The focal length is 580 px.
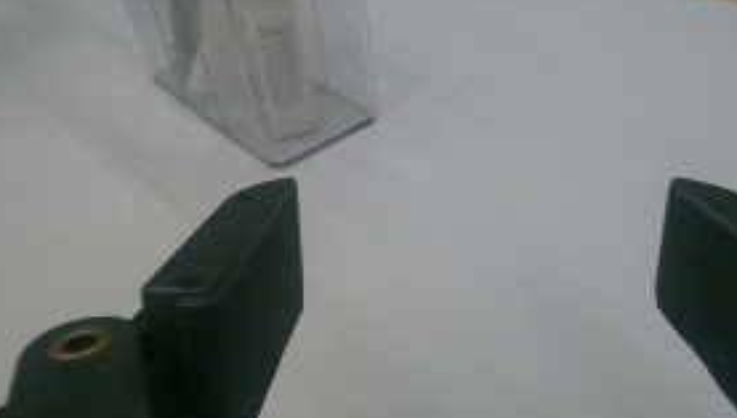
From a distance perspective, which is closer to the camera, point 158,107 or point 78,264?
point 78,264

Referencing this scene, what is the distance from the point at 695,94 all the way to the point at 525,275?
155mm

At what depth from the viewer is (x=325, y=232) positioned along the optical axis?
217 millimetres

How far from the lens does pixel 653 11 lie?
347 millimetres

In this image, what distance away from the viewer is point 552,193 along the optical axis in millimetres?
224

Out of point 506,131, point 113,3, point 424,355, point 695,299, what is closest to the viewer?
point 695,299

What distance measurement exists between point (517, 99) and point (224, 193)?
145mm

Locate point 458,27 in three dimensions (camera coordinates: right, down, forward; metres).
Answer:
(0.056, -0.112, 0.348)

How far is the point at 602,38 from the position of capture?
0.324 meters

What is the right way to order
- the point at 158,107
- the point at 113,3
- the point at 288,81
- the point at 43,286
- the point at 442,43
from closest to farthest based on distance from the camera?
1. the point at 43,286
2. the point at 288,81
3. the point at 158,107
4. the point at 442,43
5. the point at 113,3

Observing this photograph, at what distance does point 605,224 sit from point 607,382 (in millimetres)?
67

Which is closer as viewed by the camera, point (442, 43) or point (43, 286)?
point (43, 286)

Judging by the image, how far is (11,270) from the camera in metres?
0.216

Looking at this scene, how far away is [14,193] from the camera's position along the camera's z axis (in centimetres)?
25.3

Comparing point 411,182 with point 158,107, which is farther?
point 158,107

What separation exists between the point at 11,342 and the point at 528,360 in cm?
15.8

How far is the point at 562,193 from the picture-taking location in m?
0.223

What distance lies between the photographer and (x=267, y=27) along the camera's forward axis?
0.212m

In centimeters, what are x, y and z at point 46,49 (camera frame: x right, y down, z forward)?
(-19.5, -9.8, 36.6)

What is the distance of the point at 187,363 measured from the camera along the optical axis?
0.067m

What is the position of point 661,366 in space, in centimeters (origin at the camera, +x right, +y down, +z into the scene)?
(8.4, 4.5, 16.1)

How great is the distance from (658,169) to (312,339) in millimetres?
155

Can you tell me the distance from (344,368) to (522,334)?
0.054 m
